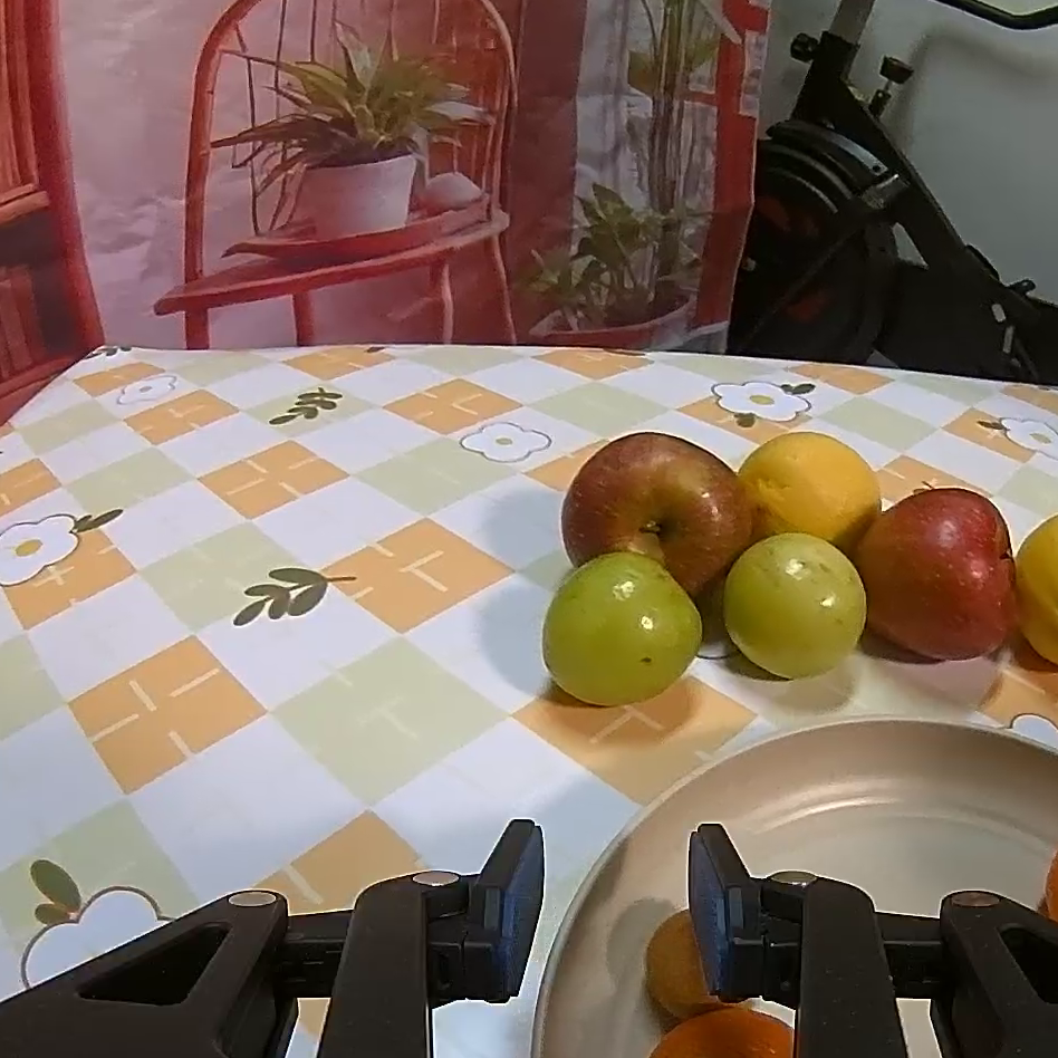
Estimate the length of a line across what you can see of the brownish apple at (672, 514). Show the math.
Real span ~ 6.5 cm
Edges: (569, 485), (753, 537)
Span in pixels = sqrt((753 - 569)**2 + (537 - 485)**2) = 191 px
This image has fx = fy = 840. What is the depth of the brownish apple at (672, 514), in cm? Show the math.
Distance = focal length * real span / span in pixels = 840 * 6.5 / 191 = 28.6 cm
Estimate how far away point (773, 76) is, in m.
1.19
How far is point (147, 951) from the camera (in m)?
0.08
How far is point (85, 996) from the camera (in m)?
0.07
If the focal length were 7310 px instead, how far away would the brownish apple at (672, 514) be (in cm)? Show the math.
Distance = focal length * real span / span in pixels = 7310 * 6.5 / 191 = 248.8 cm
